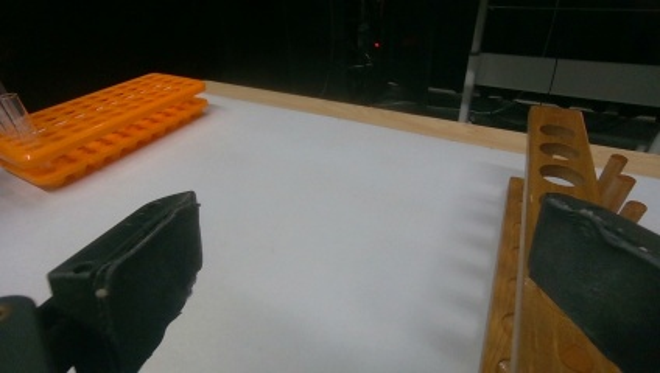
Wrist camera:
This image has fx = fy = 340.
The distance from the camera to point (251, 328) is 21.8 cm.
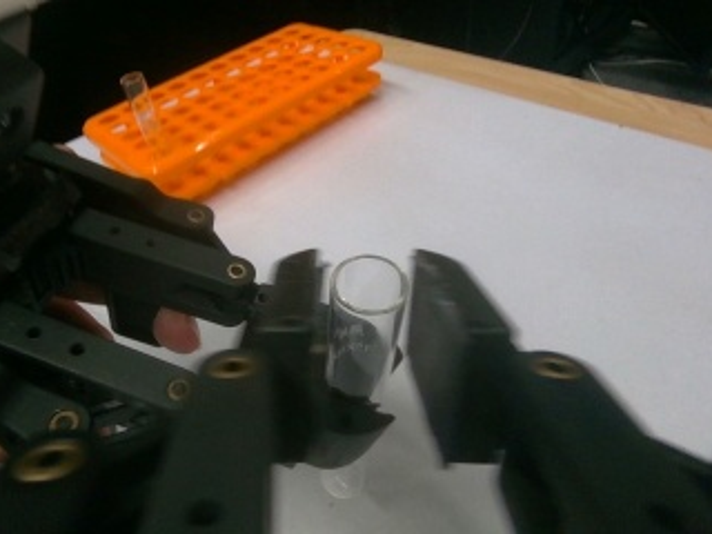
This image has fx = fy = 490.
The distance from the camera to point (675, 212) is 31.1 cm.
